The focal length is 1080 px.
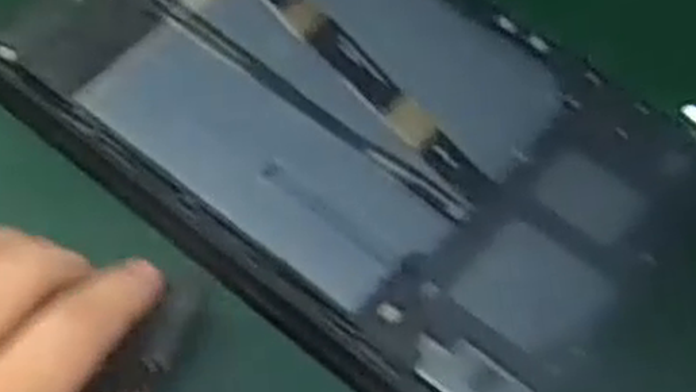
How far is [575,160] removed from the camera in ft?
1.301

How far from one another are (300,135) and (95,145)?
75 mm

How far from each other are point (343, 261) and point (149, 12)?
12.9 cm

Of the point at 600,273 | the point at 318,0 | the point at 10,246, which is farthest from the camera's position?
the point at 318,0

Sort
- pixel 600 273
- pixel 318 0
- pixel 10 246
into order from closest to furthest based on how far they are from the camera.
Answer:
pixel 10 246, pixel 600 273, pixel 318 0

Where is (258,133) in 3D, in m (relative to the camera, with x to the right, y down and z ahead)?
(-0.033, -0.023, 0.394)

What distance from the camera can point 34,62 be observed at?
39.6 centimetres

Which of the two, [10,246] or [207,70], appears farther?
[207,70]

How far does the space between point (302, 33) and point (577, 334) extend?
15.2cm

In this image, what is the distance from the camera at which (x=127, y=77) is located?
399mm

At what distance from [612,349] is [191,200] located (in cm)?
15.0

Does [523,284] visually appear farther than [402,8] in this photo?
No

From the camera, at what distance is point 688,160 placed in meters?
0.399

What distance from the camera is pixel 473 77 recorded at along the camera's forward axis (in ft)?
1.352

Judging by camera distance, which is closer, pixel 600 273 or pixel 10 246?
pixel 10 246

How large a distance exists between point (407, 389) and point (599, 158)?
0.369 ft

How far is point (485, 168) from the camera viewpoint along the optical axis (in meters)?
0.394

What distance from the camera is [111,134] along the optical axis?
1.269ft

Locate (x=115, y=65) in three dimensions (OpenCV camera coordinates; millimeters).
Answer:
(-87, -49, 401)

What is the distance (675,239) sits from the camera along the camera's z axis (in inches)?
15.07

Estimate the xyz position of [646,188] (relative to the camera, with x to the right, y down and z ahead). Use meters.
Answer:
(0.105, -0.003, 0.394)

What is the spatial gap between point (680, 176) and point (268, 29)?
0.528ft

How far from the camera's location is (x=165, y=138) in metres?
0.388
